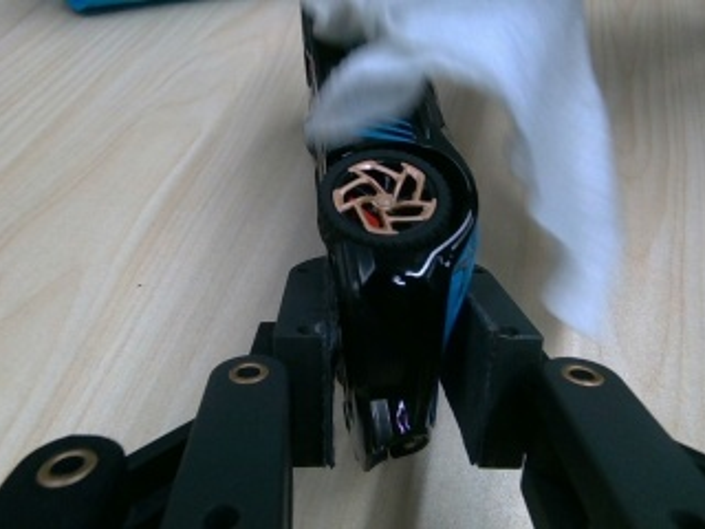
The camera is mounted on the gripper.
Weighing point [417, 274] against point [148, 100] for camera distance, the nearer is point [417, 274].
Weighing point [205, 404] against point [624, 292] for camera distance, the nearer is point [205, 404].
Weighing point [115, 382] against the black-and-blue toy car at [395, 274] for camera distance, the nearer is the black-and-blue toy car at [395, 274].
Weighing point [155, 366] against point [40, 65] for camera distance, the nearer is point [155, 366].
